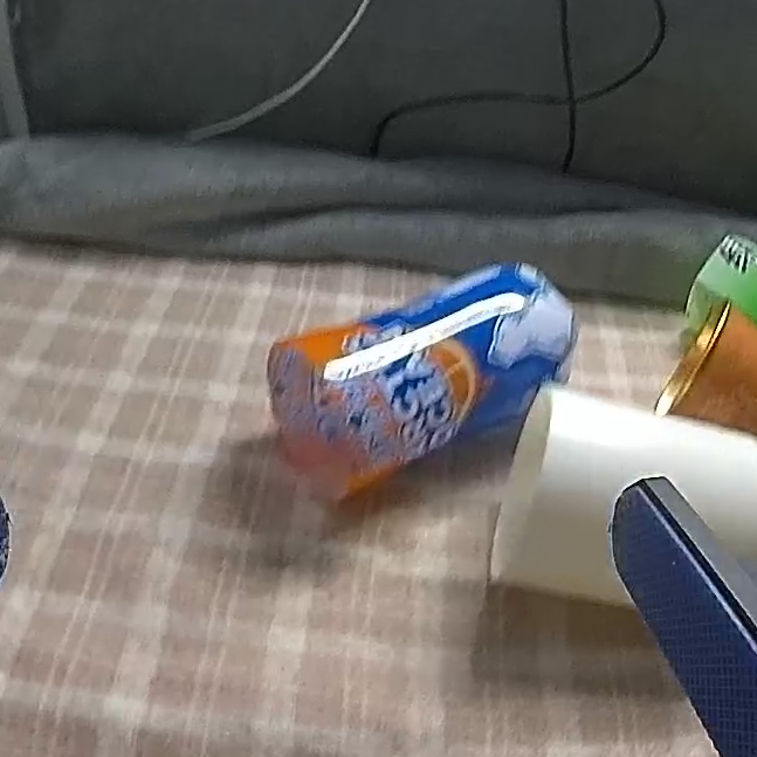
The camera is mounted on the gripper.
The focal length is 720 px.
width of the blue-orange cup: 2 inches
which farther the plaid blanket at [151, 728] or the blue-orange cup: The blue-orange cup
